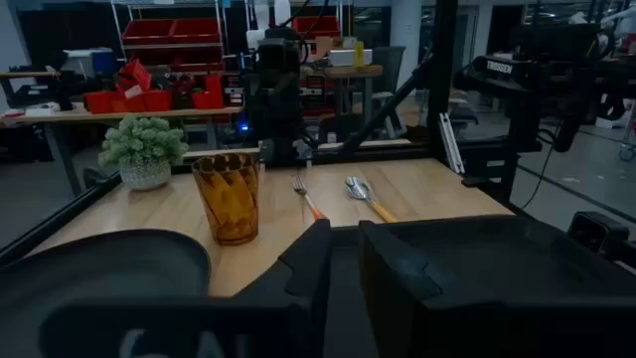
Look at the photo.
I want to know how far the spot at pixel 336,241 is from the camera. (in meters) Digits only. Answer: 0.447
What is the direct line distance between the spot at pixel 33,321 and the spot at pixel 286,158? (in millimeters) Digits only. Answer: 532
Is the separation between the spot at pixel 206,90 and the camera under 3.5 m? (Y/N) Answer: Y
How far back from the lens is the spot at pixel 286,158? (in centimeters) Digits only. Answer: 77.3
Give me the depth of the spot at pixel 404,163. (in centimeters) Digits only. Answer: 79.0
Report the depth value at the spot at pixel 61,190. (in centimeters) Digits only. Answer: 306.8
